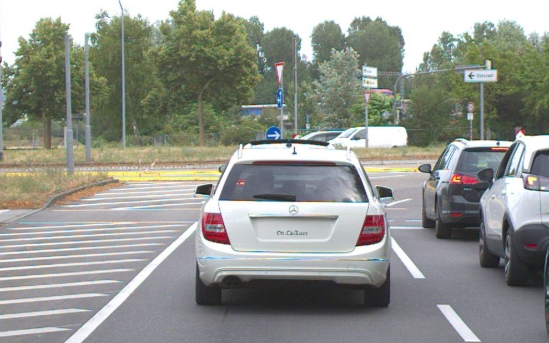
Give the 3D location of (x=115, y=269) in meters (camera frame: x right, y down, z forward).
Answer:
(-1.80, 1.10, 21.48)

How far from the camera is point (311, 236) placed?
16283mm

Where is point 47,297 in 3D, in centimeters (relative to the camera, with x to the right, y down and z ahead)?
(-210, 116, 1764)

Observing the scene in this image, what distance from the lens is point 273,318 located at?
16261mm

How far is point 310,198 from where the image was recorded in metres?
16.4

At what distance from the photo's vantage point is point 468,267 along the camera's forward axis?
22298mm

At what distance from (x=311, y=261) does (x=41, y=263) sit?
22.3 ft

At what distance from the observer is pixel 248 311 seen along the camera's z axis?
16.6 meters

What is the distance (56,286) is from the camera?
1905 cm

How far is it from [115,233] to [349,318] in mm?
12021

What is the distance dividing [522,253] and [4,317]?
6485 millimetres

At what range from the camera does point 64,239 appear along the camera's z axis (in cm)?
2679

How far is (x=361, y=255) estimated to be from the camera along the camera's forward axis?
53.6 feet

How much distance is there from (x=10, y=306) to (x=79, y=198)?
20.4 metres

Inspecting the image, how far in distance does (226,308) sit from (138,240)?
10046mm

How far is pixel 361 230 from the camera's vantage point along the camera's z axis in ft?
53.6

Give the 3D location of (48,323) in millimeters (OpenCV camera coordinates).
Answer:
(-1834, 1228, 15480)

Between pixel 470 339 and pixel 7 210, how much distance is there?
20221 millimetres
